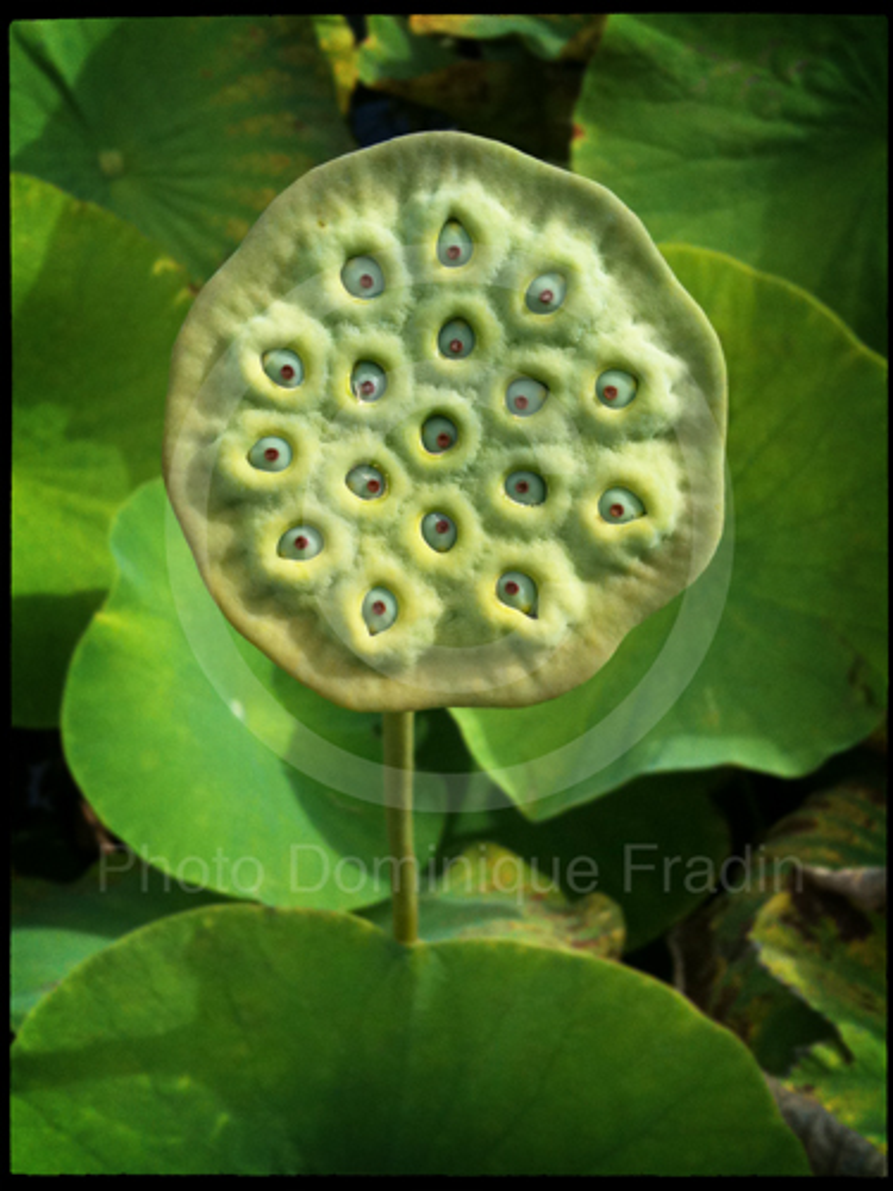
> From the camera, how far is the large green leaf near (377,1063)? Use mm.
404
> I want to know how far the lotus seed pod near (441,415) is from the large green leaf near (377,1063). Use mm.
163
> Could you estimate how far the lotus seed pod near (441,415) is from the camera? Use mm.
323
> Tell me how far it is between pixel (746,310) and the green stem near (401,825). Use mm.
170
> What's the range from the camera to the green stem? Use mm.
376
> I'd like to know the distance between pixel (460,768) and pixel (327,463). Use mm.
166
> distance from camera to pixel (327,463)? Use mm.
321
